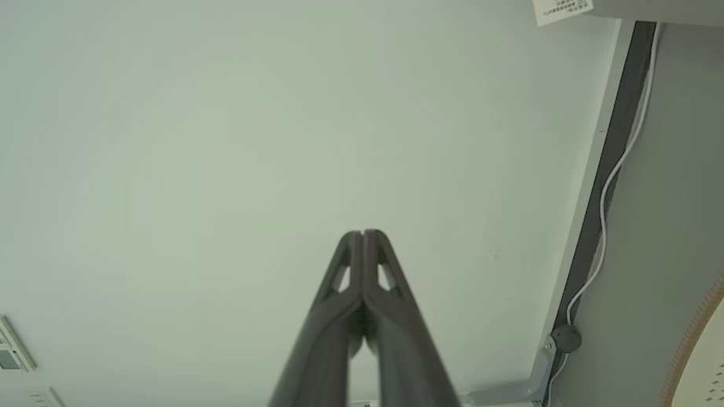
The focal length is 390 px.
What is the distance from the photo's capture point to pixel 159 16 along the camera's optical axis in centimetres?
50.6

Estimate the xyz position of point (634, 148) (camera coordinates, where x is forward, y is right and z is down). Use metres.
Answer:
(0.615, 0.432, -0.088)

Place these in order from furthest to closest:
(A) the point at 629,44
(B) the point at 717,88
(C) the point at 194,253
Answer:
(C) the point at 194,253 > (A) the point at 629,44 > (B) the point at 717,88

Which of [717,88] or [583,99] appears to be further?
[583,99]

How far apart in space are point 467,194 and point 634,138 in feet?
0.880

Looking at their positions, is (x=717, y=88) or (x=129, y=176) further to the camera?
(x=129, y=176)

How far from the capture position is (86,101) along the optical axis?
0.547 meters

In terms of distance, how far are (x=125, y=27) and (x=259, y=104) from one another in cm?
20.2

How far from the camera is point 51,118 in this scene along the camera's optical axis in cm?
55.3

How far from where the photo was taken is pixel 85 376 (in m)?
0.797

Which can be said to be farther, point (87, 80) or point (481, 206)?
point (481, 206)

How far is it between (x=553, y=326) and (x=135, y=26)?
91.7 centimetres

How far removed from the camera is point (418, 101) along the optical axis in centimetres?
59.1

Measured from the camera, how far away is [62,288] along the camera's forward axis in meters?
0.691

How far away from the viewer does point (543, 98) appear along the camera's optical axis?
605 mm

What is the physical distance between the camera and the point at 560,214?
70.3 cm

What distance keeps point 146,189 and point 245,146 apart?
182mm

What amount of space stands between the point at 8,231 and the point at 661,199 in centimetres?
105.3

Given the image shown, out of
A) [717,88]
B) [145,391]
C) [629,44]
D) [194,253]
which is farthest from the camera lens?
[145,391]

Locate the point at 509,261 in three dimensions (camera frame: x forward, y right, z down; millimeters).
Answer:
(742, 282, 111)

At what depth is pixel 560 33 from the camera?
560mm

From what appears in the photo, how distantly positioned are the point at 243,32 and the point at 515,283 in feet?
2.154

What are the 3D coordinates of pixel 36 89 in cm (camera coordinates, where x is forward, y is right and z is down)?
(53.3, -47.0, -16.5)
